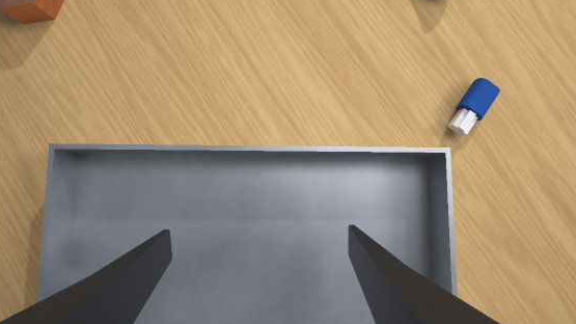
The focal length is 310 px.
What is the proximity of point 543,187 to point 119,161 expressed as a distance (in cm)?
29.7

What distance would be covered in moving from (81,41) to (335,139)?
0.192m

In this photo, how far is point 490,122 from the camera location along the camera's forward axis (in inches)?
8.78

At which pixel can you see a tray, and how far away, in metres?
(247, 233), 0.205 metres

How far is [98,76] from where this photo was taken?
212mm

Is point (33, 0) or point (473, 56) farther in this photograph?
point (473, 56)

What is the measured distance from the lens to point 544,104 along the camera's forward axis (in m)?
0.226

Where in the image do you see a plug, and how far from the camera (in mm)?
[473, 105], 210 mm

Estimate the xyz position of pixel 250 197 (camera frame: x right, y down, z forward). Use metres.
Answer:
(-0.025, 0.024, 0.207)

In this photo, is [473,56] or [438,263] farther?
[473,56]

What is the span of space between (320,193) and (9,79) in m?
0.228

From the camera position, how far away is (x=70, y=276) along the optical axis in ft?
0.647

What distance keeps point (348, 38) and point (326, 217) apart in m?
0.130

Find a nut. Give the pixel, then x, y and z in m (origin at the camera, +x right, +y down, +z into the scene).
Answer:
(28, 3), at (-0.166, -0.101, 0.193)

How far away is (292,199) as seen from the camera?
8.21 inches

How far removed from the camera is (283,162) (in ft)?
0.690

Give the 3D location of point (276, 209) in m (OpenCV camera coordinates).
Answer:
(-0.008, 0.032, 0.208)

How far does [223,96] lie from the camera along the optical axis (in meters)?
0.215

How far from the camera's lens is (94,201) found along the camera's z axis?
0.663ft
